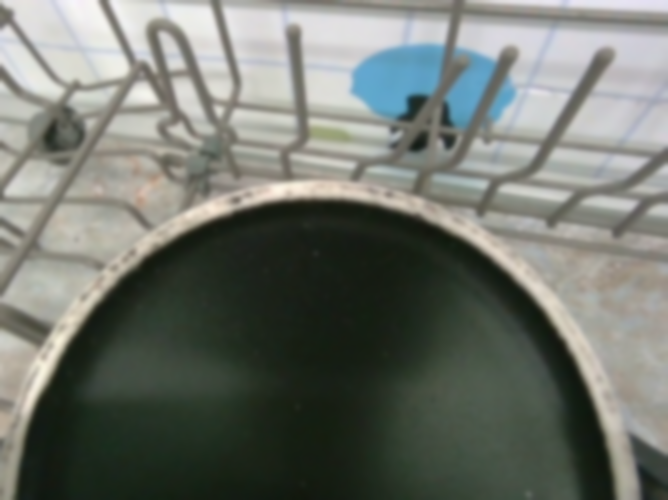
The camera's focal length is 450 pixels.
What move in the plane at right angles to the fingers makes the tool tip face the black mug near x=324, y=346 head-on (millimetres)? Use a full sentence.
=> Aligning the claw with the black mug near x=324, y=346 in the tool frame takes 1 mm to the right and 29 mm up.
